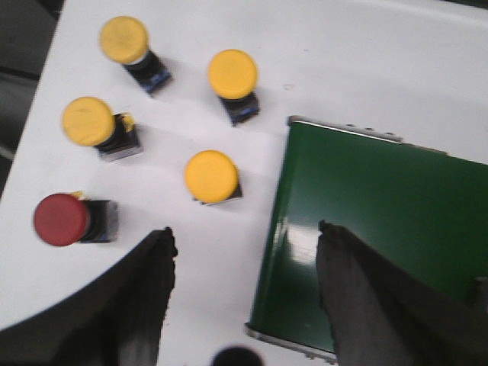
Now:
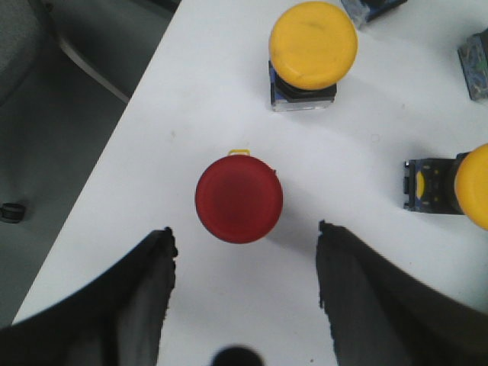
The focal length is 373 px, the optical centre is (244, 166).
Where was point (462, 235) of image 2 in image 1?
[245, 213]
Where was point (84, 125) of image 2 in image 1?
hidden
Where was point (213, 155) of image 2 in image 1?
hidden
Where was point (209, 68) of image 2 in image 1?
[60, 143]
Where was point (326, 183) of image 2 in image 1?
[152, 201]
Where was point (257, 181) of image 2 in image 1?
[65, 207]
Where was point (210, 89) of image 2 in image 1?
[63, 157]
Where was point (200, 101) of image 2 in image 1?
[57, 167]
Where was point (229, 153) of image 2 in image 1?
[83, 197]
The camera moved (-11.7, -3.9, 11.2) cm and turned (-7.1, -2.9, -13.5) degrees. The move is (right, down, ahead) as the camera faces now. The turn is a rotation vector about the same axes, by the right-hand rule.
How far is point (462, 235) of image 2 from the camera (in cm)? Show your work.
In image 1: (245, 213)
Lens distortion: small
With the camera's turn undone = (245, 213) rotated by (7.1, 2.9, 13.5) degrees = (258, 168)
Disparity in x = 258 - 462 = -204 px
Pixels from centre = 258 - 244 = 14 px
Depth = (focal length * move right - pixels from centre * move ahead) / disparity = (373 * (-11.7) - 14 * 11.2) / (-204) = (-4364.1 - 156.8) / (-204) = -4520.9 / (-204) = 22.2 cm
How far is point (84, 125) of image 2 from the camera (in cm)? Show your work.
In image 1: hidden, so can't triangulate
Estimated depth ≈ 100.7 cm
